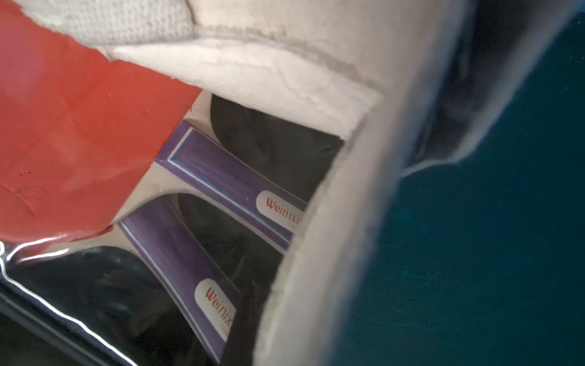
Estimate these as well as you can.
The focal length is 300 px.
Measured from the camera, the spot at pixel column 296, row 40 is 6.8 centimeters away.
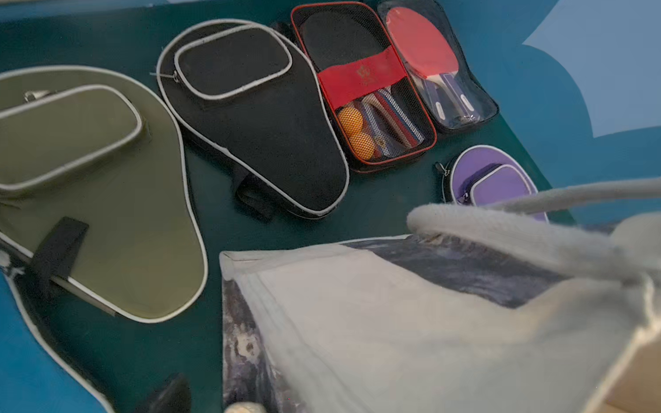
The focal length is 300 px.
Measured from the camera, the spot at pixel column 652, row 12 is 43.5 centimeters away.
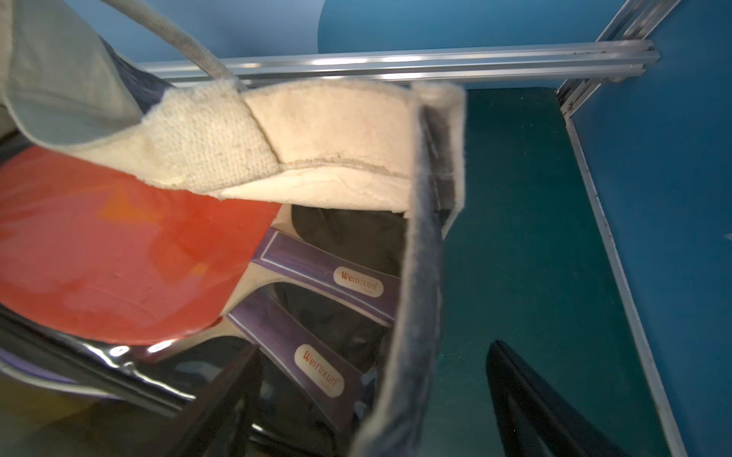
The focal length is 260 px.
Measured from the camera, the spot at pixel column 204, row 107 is 9.5 centimeters away.
